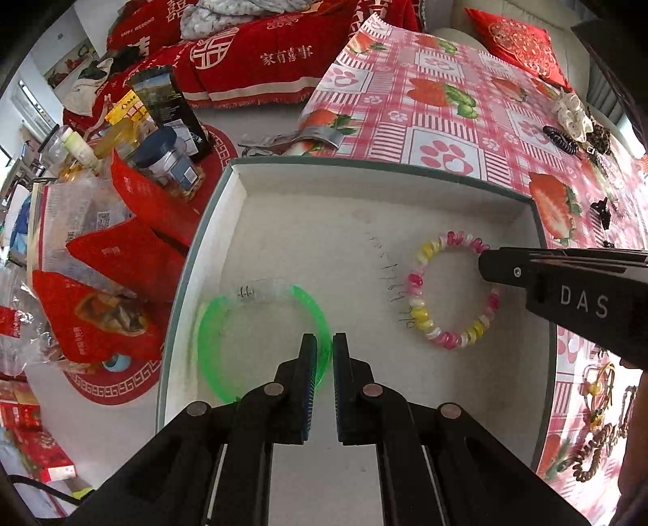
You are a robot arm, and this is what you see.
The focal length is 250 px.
[request] Is the distance from the camera to the surface at (190, 447) smaller than the distance from the camera to the surface at (433, 353)?
A: Yes
B: No
[reply] A
[request] depth from camera for the surface at (509, 293)
A: 0.074 m
B: 0.131 m
[reply] B
[request] Could you check which is nearer to the camera, the surface at (206, 190) or the surface at (372, 299)?
A: the surface at (372, 299)
B: the surface at (206, 190)
[reply] A
[request] What's the camera depth reading for the surface at (234, 291)?
A: 0.146 m
B: 0.297 m
[reply] A
[request] Please tell me the depth of the surface at (177, 140) as seen from the camera.
A: 0.335 m
B: 0.230 m
C: 0.715 m
D: 0.490 m
[reply] A
